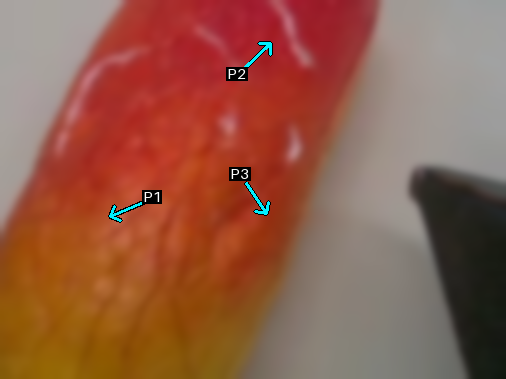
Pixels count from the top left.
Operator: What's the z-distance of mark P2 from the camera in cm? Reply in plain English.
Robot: The camera is 11.1 cm from mark P2.
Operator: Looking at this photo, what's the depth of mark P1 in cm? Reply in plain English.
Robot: Approximately 9.5 cm.
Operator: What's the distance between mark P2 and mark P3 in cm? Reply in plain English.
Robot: 2.8 cm
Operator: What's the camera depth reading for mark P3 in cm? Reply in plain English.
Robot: 10.2 cm from the camera.
